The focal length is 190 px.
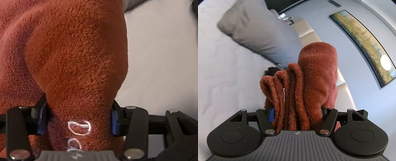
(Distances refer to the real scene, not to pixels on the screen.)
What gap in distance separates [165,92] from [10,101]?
37.7 cm

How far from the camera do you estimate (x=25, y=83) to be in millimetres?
125

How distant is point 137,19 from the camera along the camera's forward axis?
23.93 inches

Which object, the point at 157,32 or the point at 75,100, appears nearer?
the point at 75,100

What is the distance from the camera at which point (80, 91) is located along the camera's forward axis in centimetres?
10.4

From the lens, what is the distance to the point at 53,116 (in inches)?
4.22

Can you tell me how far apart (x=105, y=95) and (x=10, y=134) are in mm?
54

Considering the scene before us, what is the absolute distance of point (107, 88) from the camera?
10.6 centimetres

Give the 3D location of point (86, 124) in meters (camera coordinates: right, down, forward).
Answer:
(-0.006, 0.024, 0.101)

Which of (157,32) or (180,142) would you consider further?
(157,32)

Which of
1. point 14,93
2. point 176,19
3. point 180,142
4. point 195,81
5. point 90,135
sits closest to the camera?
point 180,142

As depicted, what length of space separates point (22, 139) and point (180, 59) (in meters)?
0.449

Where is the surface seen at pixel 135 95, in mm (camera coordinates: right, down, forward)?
(92, 39, 486)

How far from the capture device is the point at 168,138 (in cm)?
7.9

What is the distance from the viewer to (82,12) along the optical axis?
0.343 feet

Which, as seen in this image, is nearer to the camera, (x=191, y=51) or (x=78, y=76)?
(x=78, y=76)

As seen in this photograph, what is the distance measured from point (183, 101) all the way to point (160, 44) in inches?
7.16

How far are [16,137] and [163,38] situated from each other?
0.505m

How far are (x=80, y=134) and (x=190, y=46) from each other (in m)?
0.429

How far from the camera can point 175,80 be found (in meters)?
0.432

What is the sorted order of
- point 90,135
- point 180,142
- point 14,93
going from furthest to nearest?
point 14,93 > point 90,135 > point 180,142

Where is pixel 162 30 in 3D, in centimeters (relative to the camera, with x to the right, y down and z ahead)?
(18.2, -13.5, 52.2)

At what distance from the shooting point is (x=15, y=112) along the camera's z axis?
8.9cm
